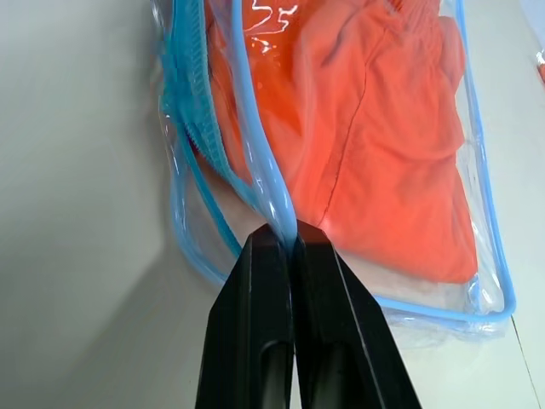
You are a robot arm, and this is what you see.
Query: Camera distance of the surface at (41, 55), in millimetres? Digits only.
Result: 122
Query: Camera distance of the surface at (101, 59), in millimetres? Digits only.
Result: 132
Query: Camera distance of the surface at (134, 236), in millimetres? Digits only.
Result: 115
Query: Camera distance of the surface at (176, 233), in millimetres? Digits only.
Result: 121
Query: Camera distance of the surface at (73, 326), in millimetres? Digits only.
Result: 97
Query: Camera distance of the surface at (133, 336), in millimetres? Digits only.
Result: 104
